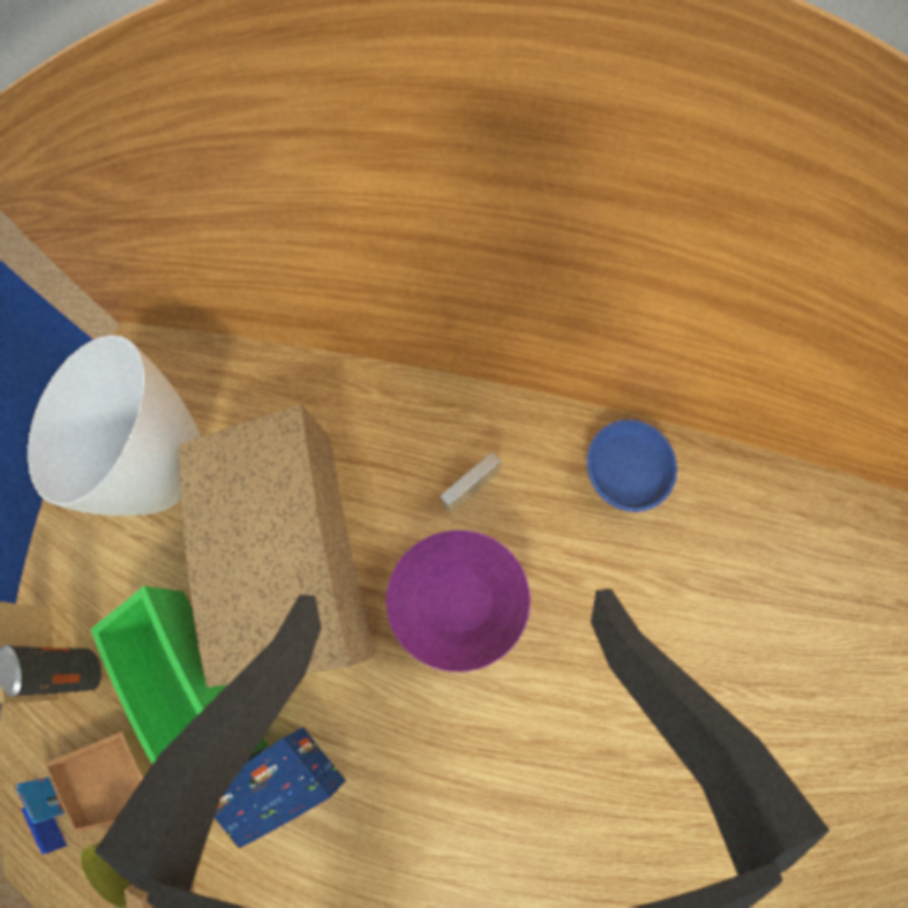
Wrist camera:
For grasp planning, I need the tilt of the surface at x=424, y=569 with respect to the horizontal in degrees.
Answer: 49
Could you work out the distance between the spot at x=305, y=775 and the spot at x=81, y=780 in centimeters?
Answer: 36.5
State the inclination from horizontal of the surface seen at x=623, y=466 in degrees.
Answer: 0
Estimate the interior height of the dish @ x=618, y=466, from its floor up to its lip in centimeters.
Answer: 1.4
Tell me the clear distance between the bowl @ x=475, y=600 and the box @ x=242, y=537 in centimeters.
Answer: 3.0
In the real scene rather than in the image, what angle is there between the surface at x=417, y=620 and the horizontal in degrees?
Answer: 49
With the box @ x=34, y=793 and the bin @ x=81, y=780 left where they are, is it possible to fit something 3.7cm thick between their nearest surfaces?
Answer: no
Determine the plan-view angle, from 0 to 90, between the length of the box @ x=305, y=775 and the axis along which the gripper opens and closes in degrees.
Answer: 38
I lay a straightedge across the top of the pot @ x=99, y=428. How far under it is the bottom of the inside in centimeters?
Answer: 13.2
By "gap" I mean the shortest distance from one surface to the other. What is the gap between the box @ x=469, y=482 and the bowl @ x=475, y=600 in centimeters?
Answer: 2.4
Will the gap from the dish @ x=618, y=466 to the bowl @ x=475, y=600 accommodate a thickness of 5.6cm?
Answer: yes
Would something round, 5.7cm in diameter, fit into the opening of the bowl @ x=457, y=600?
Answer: yes
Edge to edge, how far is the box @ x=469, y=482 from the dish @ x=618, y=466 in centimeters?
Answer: 8.0
